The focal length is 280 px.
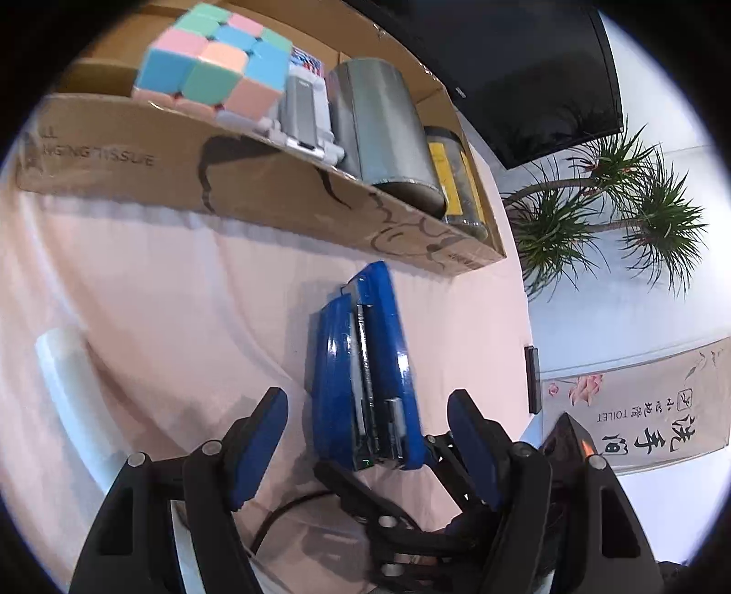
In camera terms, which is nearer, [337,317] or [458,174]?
[337,317]

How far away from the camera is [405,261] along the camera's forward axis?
27.6cm

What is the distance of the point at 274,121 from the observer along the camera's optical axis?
116mm

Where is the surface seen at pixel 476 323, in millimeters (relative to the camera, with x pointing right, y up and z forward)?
(163, -14, 398)

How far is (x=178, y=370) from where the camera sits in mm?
116

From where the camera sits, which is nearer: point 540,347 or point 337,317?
point 337,317

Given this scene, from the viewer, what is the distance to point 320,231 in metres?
0.19

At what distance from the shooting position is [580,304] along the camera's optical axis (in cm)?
132.8

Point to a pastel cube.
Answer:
[210,69]

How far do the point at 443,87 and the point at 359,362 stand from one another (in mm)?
478

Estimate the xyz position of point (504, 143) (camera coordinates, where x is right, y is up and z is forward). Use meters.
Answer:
(0.583, 0.727, 0.926)

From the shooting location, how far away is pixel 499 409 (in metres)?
0.42

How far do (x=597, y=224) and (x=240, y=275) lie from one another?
5.594 ft

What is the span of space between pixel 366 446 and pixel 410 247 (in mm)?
166

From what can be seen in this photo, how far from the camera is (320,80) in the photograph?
155 millimetres

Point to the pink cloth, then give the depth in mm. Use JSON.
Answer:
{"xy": [183, 297], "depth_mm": 125}

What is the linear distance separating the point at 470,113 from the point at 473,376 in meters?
0.97

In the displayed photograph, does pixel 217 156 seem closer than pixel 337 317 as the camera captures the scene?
Yes

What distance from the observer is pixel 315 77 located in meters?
0.15
